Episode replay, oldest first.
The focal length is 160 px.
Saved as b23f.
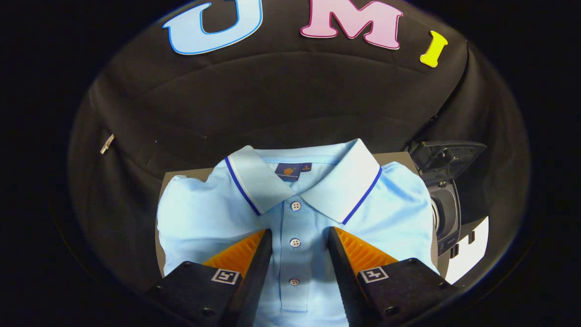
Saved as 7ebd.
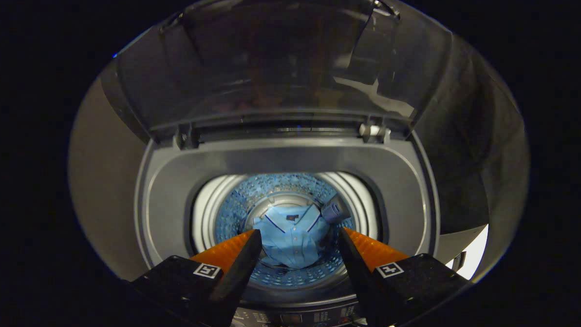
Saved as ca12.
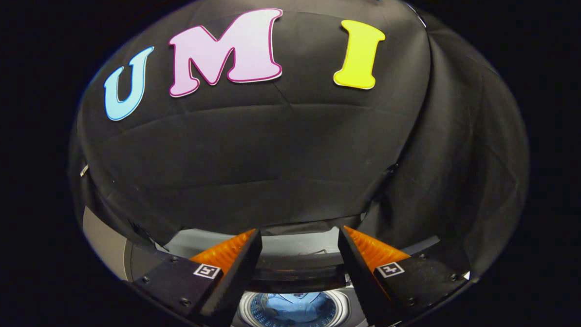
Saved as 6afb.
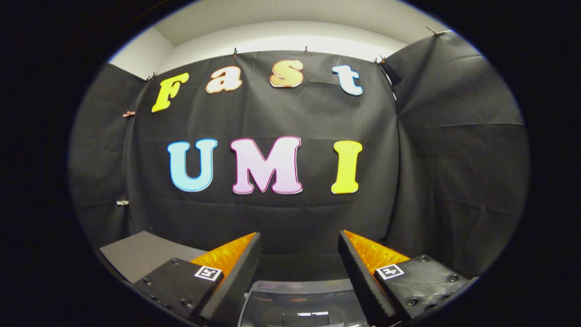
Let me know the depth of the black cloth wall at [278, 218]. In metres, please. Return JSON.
{"result_m": 0.630}
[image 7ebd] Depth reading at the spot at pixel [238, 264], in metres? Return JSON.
{"result_m": 0.080}
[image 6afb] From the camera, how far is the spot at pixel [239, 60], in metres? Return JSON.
{"result_m": 0.599}
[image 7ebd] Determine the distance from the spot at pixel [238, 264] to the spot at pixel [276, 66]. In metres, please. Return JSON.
{"result_m": 0.203}
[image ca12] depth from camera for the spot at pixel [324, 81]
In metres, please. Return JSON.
{"result_m": 0.406}
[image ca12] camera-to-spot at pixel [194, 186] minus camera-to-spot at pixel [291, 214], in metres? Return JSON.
{"result_m": -0.167}
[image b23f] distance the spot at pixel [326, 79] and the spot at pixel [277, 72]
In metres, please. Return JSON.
{"result_m": 0.181}
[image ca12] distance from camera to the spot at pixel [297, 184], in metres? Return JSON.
{"result_m": 0.652}
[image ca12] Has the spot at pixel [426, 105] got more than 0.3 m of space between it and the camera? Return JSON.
{"result": true}
